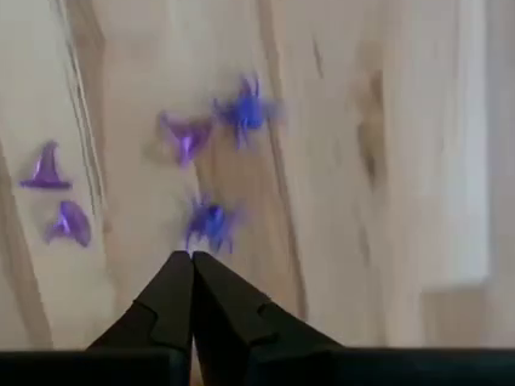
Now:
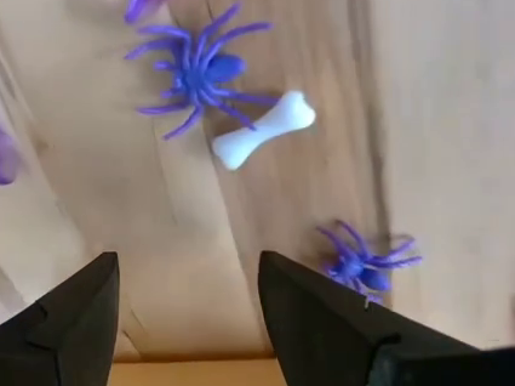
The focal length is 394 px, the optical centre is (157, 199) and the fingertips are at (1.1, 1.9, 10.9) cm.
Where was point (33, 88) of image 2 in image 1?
[114, 195]
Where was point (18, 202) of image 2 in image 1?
[81, 264]
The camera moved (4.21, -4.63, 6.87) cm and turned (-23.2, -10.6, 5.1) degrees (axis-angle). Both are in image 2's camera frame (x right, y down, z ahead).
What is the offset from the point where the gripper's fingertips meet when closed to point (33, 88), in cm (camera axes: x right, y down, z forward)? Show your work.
Match in image 1: (114, 195)
Lens distortion: small
Corrected for the turn = (114, 195) rotated by (23.2, 10.6, -5.1) degrees = (180, 26)
Shift in x = 180 - 33 = 147 px
Pixels from centre = 180 - 157 = 23 px
Depth = (focal length * move right - pixels from centre * move ahead) / shift = (394 * 4.21 - 23 * 6.87) / 147 = (1658.74 - 158.01) / 147 = 1500.73 / 147 = 10.2 cm
Right of the camera = (x - centre x) * depth / focal length = (33 - 157) * 10.2 / 394 = -3.2 cm
Down from the camera = (y - centre y) * depth / focal length = (88 - 199) * 10.2 / 394 = -2.9 cm
From the fingertips = (right, down, depth) - fingertips = (-3.2, -2.9, 10.2) - (1.1, 1.9, 10.9) = (-4.3, -4.8, -0.7) cm
Between the fingers? no
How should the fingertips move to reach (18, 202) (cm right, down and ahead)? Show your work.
Match in image 1: (81, 264)
Lens distortion: small
Corrected for the turn = (81, 264) rotated by (23.2, 10.6, -5.1) degrees = (154, 105)
Shift in x = 154 - 18 = 136 px
Pixels from centre = 154 - 157 = -3 px
Depth = (focal length * move right - pixels from centre * move ahead) / shift = (394 * 4.21 - (-3) * 6.87) / 136 = (1658.74 - (-20.61)) / 136 = 1679.35 / 136 = 12.3 cm
Right of the camera = (x - centre x) * depth / focal length = (18 - 157) * 12.3 / 394 = -4.3 cm
Down from the camera = (y - centre y) * depth / focal length = (202 - 199) * 12.3 / 394 = 0.1 cm
From the fingertips = (right, down, depth) - fingertips = (-4.3, 0.1, 12.3) - (1.1, 1.9, 10.9) = (-5.4, -1.8, 1.4) cm
Between the fingers? no
